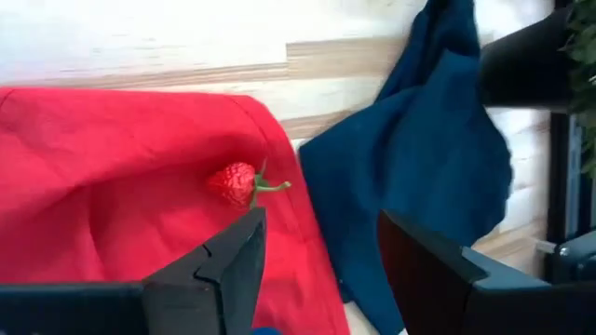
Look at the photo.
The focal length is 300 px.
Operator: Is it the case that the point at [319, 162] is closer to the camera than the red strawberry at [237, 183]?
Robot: No.
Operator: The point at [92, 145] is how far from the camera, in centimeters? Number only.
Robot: 15.4
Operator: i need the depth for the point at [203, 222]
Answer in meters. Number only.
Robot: 0.206
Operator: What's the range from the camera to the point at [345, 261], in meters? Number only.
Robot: 0.250
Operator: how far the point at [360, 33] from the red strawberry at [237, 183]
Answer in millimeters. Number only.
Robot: 160
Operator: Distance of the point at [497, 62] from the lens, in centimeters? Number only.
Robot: 27.6
